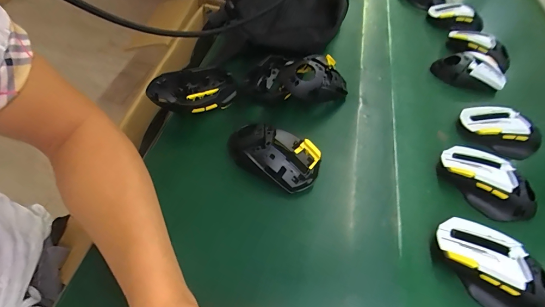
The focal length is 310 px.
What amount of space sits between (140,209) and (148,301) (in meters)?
0.079

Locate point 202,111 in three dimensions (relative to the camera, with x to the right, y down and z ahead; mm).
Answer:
(-94, -56, 419)

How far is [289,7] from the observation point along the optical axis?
47.9 centimetres

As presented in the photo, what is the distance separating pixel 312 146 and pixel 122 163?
0.661 feet

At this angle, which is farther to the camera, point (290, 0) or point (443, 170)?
point (290, 0)

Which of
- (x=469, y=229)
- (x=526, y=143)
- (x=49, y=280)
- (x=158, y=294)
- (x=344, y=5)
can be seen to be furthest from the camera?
(x=344, y=5)

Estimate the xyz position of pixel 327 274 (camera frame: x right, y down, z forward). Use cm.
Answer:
(6.1, 13.4, 34.5)

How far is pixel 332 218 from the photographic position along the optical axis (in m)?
0.344

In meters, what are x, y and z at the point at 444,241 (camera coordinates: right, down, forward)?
(0.179, 0.092, 0.322)

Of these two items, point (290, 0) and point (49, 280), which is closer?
point (49, 280)

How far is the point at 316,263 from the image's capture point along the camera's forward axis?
1.148 ft

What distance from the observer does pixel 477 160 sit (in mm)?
381

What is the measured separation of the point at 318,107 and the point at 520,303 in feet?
1.031

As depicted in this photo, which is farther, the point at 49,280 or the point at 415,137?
the point at 415,137

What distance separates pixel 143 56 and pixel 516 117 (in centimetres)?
145.5

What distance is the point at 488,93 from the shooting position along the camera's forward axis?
1.680ft

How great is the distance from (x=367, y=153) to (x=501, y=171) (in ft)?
0.502

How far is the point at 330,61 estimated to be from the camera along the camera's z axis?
45.2cm

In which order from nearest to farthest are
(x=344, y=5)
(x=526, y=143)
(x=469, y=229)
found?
(x=469, y=229) → (x=526, y=143) → (x=344, y=5)

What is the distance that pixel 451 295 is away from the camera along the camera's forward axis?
30.8cm

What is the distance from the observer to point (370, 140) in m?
0.416

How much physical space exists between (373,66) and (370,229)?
0.994ft

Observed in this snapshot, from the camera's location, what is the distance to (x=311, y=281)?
0.351m
